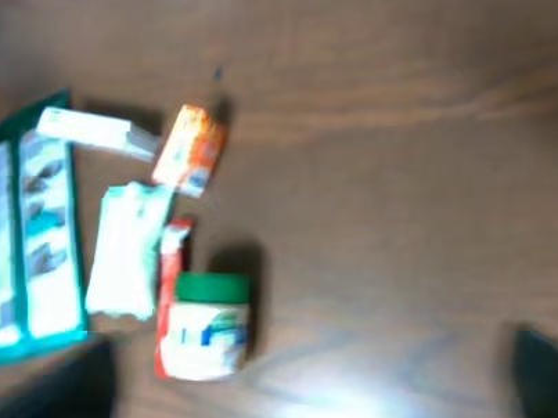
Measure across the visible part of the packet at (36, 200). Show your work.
True span ≈ 29.6 cm
Edge pixels: (36, 104), (36, 356)
Apparent span = 356 - 104 = 252 px
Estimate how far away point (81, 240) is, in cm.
49.7
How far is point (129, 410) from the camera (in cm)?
44.1
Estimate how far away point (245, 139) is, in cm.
45.4
